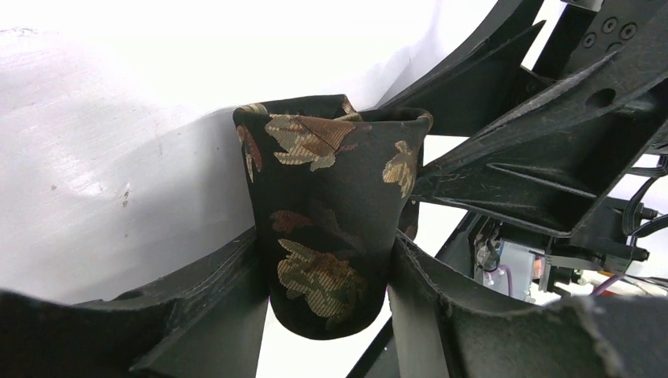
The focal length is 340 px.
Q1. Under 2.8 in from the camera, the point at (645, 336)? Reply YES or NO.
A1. YES

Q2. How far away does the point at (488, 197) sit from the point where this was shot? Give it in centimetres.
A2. Roughly 16.1 cm from the viewpoint.

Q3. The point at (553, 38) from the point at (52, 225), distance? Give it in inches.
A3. ~9.5 in

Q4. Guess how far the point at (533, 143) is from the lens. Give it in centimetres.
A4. Roughly 14.8 cm.

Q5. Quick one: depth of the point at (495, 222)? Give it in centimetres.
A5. Approximately 43.4 cm.

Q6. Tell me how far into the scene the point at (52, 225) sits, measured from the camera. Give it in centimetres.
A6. About 9.5 cm.

